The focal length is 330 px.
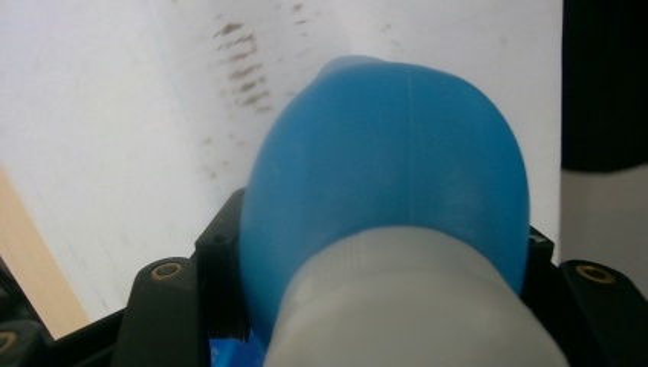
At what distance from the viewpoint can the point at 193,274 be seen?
7.8 cm

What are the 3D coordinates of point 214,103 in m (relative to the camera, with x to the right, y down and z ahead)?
(-0.093, -0.068, 0.280)

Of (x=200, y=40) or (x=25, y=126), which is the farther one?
(x=25, y=126)

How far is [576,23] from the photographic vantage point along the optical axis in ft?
0.805

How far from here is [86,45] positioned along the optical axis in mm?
273

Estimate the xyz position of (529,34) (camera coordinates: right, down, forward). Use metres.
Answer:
(0.150, -0.109, 0.241)

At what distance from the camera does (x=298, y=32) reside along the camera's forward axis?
0.834ft

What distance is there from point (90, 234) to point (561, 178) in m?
0.456

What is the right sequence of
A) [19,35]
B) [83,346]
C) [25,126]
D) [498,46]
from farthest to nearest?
[25,126] > [19,35] > [498,46] > [83,346]

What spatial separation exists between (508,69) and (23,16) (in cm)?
38.8

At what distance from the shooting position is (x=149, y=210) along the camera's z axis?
0.323m

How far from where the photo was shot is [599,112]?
0.267 m

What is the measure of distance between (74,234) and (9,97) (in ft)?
0.461

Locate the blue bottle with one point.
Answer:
(385, 170)

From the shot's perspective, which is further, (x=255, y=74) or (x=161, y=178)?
(x=161, y=178)

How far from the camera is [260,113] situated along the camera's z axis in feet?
0.915

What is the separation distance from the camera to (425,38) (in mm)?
248

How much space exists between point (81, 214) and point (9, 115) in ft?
0.353
